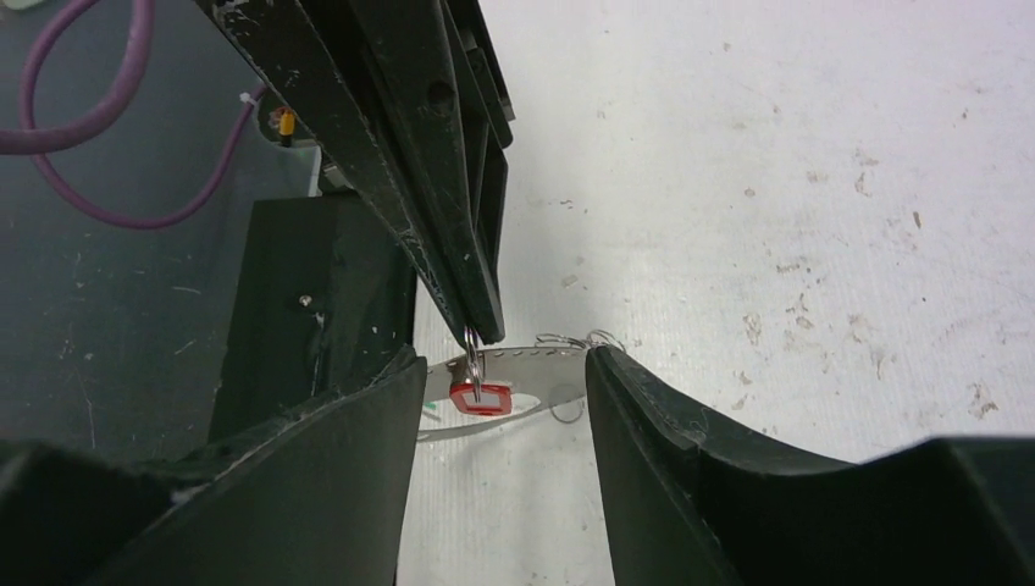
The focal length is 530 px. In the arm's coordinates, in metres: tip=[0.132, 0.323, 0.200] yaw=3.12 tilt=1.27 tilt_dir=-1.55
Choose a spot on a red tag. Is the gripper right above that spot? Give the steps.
Red tag: at (493, 405)
Spot straight below the gripper: (546, 444)
Offset right in the image ≈ -0.012 m
Offset up in the image ≈ -0.003 m
Image right, in the arm's axes = (cos(yaw), sin(yaw)) = (cos(3.12), sin(3.12)) = (-1.000, 0.022)
Image up, in the arm's axes = (-sin(yaw), cos(yaw)) = (-0.022, -1.000)
Move = offset right × image right + offset up × image up = -0.012 × (-1.000, 0.022) + (-0.003) × (-0.022, -1.000) = (0.012, 0.003) m
New position = tip + move = (0.132, 0.323) + (0.012, 0.003) = (0.144, 0.326) m
Length of the move = √(0.012² + 0.003²) = 0.012 m
Lined up (within 0.02 m)? 0.012 < 0.02, so yes
